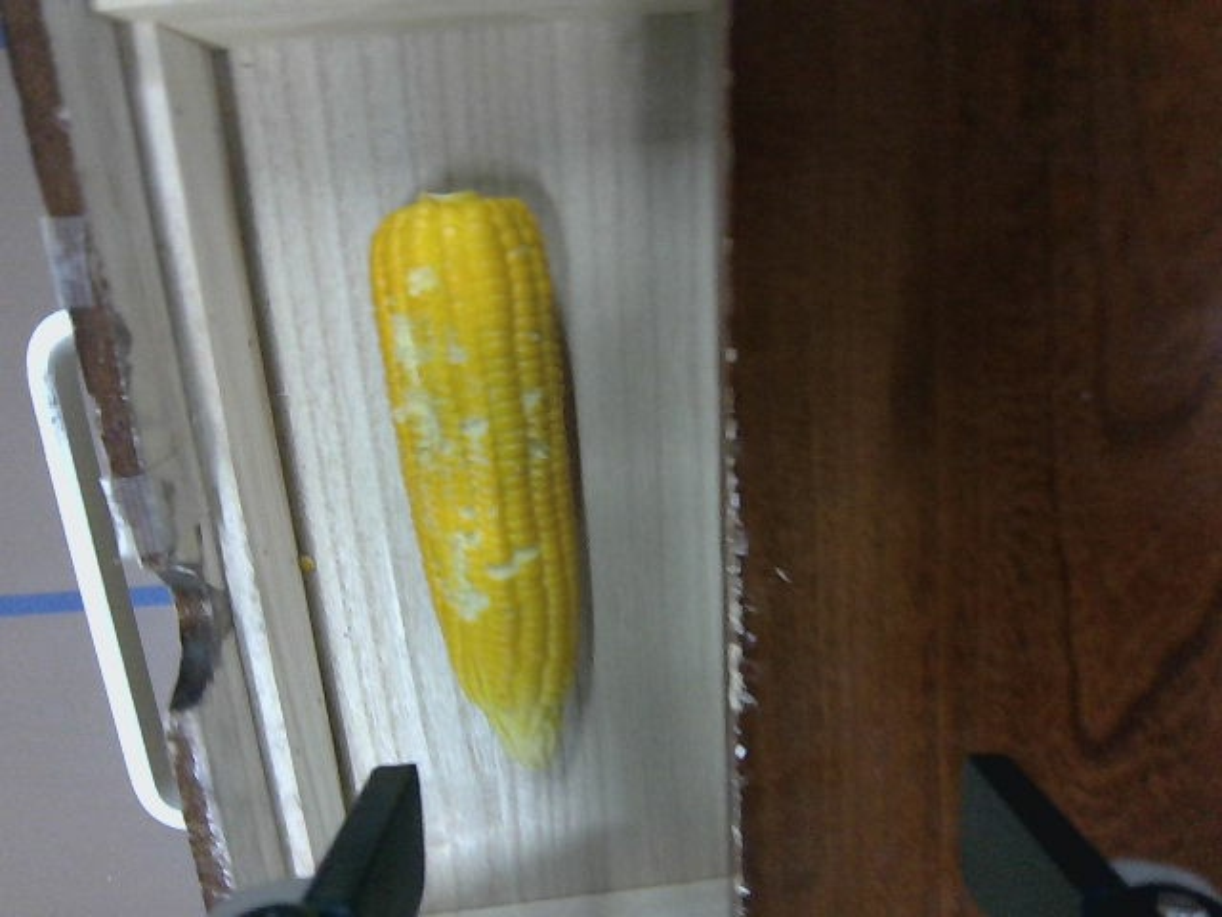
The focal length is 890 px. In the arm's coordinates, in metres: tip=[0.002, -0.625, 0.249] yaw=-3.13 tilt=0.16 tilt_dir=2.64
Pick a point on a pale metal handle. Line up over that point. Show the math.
Pale metal handle: pixel (52, 363)
Where the gripper would land: (596, 553)
Gap right in the image ~ -0.151 m
Gap up in the image ~ 0.071 m
Image right, in the arm's axes = (cos(yaw), sin(yaw)) = (cos(-3.13), sin(-3.13)) = (-1.000, -0.012)
Image up, in the arm's axes = (-sin(yaw), cos(yaw)) = (0.012, -1.000)
Move = gap right * image right + gap up * image up = -0.151 * (-1.000, -0.012) + 0.071 * (0.012, -1.000) = (0.152, -0.069) m
Target = tip + move = (0.002, -0.625) + (0.152, -0.069) = (0.154, -0.694) m
Distance to move = sqrt(0.152**2 + (-0.069)**2) = 0.167 m
Lined up before the move (within 0.02 m)? 0.167 >= 0.02, so no
